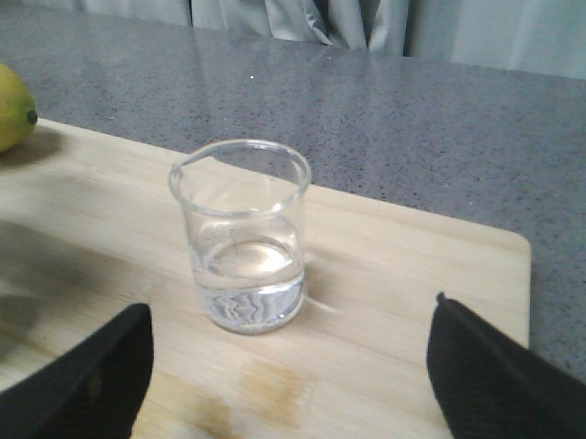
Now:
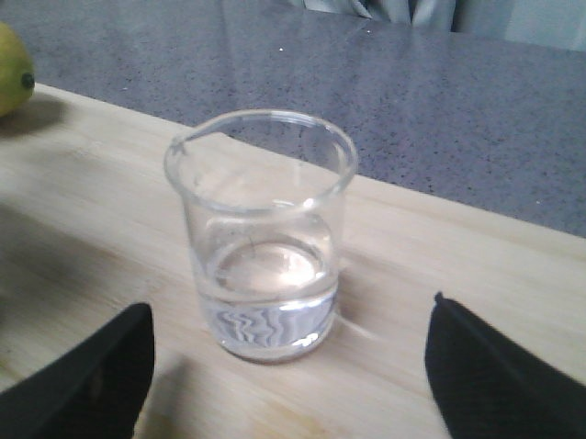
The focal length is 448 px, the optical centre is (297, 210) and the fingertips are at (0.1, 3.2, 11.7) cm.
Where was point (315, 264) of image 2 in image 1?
[285, 255]
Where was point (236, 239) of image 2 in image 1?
[222, 240]
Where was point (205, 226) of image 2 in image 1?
[200, 230]
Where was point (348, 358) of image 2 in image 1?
[315, 327]
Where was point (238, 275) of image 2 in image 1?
[227, 264]
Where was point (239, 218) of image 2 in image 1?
[226, 220]
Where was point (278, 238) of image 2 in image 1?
[255, 238]
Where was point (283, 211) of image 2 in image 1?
[259, 213]
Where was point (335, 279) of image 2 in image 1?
[302, 269]
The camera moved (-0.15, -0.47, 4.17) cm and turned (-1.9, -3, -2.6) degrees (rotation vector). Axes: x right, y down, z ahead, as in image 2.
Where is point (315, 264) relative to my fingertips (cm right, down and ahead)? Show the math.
Same point in image 1: (285, 255)
Lens distortion: small
Without the rotation = (285, 255) rotated by (1.9, 3, 2.6) degrees = (307, 240)
Disparity in y = 240 − 264 = -24 px
Pixels from centre = 240 − 210 = 30 px
Depth = (focal length × move down − pixels from centre × move ahead) ÷ disparity = (448 × (-0.47) − 30 × 4.17) ÷ (-24) = (-210.56 − 125.1) ÷ (-24) = -335.66 ÷ (-24) = 14.0 cm
Right of the camera = (x − centre x) × depth ÷ focal length = (315 − 297) × 14.0 ÷ 448 = 0.6 cm
Down from the camera = (y − centre y) × depth ÷ focal length = (264 − 210) × 14.0 ÷ 448 = 1.7 cm
From the fingertips = (right, down, depth) − fingertips = (0.6, 1.7, 14.0) − (0.1, 3.2, 11.7) = (0.5, -1.5, 2.3) cm
Between the fingers? no
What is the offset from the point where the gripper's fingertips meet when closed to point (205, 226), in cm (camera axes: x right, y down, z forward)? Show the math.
Same point in image 1: (200, 230)
Lens distortion: small
Without the rotation = (200, 230) rotated by (1.9, 3, 2.6) degrees = (224, 211)
Disparity in x = 224 − 205 = 19 px
Pixels from centre = 224 − 297 = -73 px
Depth = (focal length × move right − pixels from centre × move ahead) ÷ disparity = (448 × (-0.15) − (-73) × 4.17) ÷ 19 = (-67.2 − (-304.41)) ÷ 19 = 237.21 ÷ 19 = 12.5 cm
Right of the camera = (x − centre x) × depth ÷ focal length = (205 − 297) × 12.5 ÷ 448 = -2.6 cm
Down from the camera = (y − centre y) × depth ÷ focal length = (226 − 210) × 12.5 ÷ 448 = 0.4 cm
From the fingertips = (right, down, depth) − fingertips = (-2.6, 0.4, 12.5) − (0.1, 3.2, 11.7) = (-2.7, -2.8, 0.8) cm
Between the fingers? no
